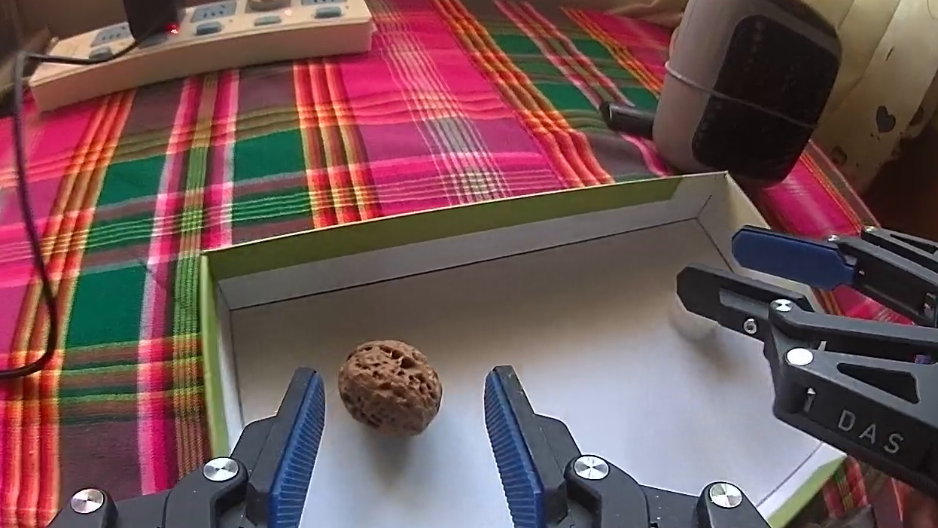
* **closest to lens, the brown wrinkled walnut at (388, 383) or the power strip at (216, 36):** The brown wrinkled walnut.
* **required jaw opening for the brown wrinkled walnut at (388, 383):** 3.0 centimetres.
* **range the brown wrinkled walnut at (388, 383) to the power strip at (216, 36):** 25.4 centimetres.
